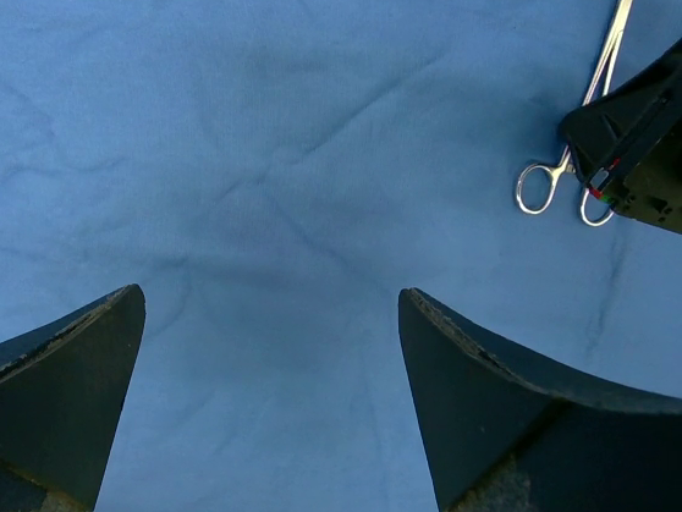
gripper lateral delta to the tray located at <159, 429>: not in frame
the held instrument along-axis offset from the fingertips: 18.6 cm
